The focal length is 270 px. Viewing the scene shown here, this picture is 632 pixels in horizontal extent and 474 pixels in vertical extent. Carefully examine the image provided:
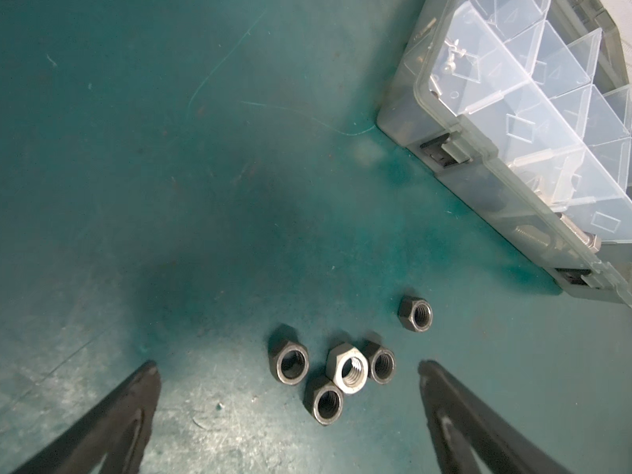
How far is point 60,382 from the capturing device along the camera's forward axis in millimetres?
108

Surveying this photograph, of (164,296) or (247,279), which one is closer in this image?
(164,296)

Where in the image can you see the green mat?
[98, 164]

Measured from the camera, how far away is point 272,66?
0.553 ft

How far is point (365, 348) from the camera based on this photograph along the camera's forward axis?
186 mm

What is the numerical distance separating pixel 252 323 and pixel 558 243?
0.818 ft

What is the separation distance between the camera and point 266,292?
15.6 centimetres

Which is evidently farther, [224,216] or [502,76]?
[502,76]

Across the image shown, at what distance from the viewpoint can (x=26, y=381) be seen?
10.2cm

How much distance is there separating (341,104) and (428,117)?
5.9 centimetres

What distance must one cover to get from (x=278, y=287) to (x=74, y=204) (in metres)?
0.111

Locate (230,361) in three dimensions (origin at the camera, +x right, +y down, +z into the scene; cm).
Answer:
(-4.8, 6.4, 14.4)

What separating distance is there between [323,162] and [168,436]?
0.169m

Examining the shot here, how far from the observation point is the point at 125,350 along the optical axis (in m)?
0.120

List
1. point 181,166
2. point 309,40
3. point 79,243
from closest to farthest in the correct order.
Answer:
1. point 79,243
2. point 181,166
3. point 309,40

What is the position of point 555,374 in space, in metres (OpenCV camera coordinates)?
(0.234, 0.126, 0.292)

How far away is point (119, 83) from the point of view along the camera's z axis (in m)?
0.126

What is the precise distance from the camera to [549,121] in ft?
0.716

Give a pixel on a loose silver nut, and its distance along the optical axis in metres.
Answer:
(349,371), 0.178 metres
